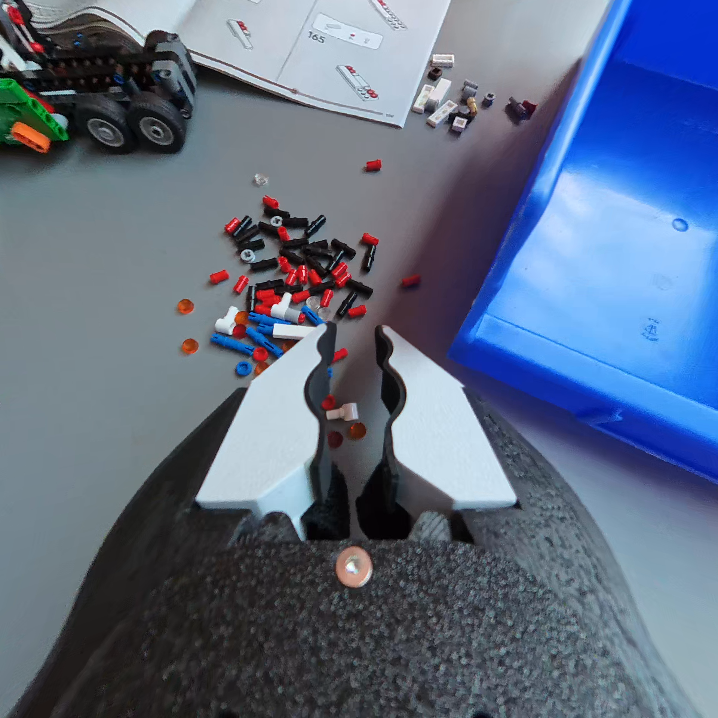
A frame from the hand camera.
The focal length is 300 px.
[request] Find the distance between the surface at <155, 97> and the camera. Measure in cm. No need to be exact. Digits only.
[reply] 18
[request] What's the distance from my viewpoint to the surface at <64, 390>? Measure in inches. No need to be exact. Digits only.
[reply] 6
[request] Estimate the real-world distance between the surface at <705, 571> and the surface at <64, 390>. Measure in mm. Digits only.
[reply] 327
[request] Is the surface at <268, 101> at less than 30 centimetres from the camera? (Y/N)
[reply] Y
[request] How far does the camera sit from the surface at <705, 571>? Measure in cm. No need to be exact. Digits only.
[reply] 14
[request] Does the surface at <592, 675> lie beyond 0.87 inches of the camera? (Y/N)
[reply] Y
